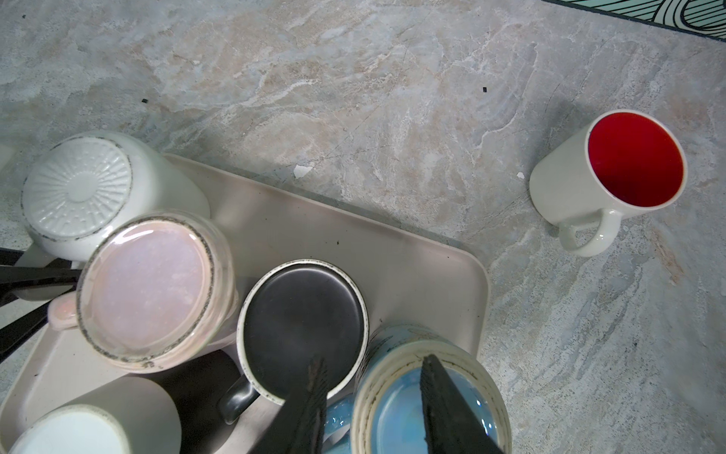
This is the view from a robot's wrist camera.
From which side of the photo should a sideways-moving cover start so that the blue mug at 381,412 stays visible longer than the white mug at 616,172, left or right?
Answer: right
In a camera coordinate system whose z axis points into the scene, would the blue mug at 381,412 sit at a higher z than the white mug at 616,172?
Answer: no
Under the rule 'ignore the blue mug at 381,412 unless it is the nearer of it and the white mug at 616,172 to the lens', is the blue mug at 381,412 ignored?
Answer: no
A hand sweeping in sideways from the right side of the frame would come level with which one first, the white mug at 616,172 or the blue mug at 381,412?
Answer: the white mug
